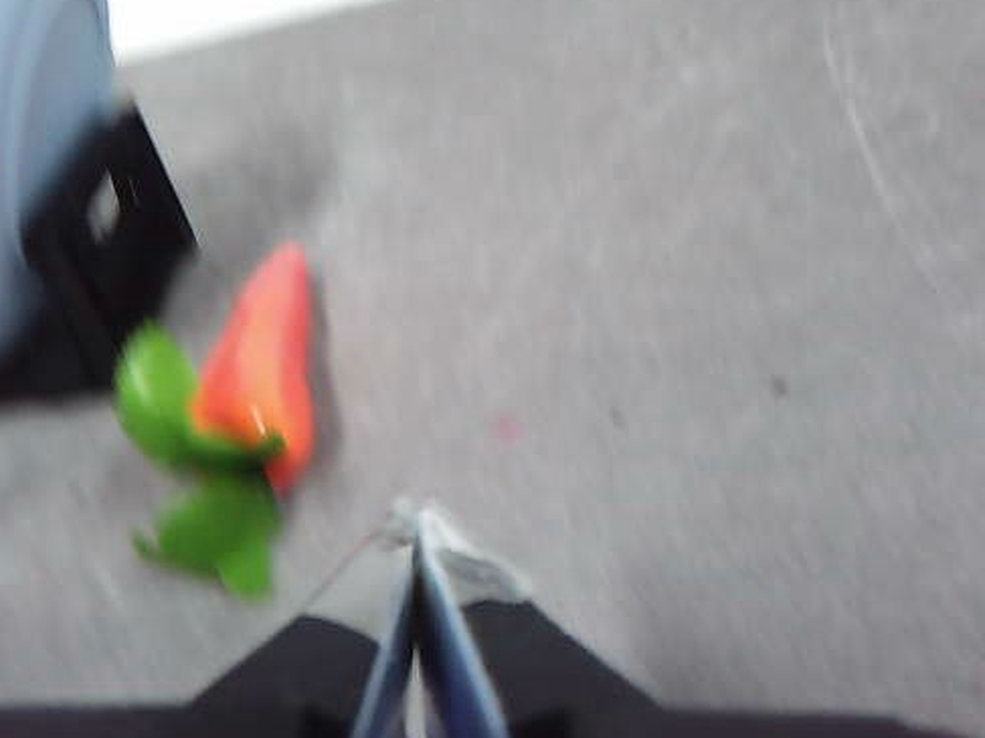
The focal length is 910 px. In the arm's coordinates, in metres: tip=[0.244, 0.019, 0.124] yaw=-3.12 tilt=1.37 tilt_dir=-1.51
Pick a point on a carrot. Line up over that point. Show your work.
Carrot: at (263, 369)
Where the gripper would land: below the picture
Error right in the picture ≈ -0.069 m
Error up in the picture ≈ 0.167 m
Picture right, in the arm's axes = (cos(yaw), sin(yaw)) = (cos(-3.12), sin(-3.12)) = (-1.000, -0.022)
Picture up, in the arm's axes = (-sin(yaw), cos(yaw)) = (0.022, -1.000)
Move = error right × picture right + error up × picture up = -0.069 × (-1.000, -0.022) + 0.167 × (0.022, -1.000) = (0.073, -0.165) m
Target = tip + move = (0.244, 0.019) + (0.073, -0.165) = (0.317, -0.146) m
Length of the move = √(0.073² + (-0.165)²) = 0.180 m
Already lined up (within 0.02 m)? 0.180 ≥ 0.02, so no
